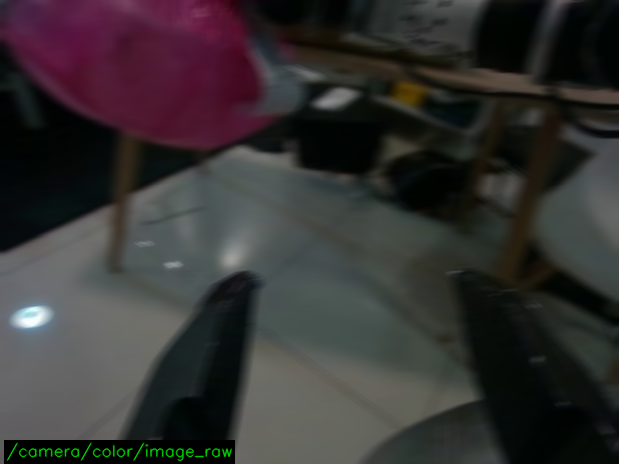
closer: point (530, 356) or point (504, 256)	Point (530, 356)
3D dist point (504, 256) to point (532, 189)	15.4 cm
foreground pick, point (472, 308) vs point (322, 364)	Point (472, 308)
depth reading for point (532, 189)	78.2 cm
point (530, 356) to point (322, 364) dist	89.2 cm
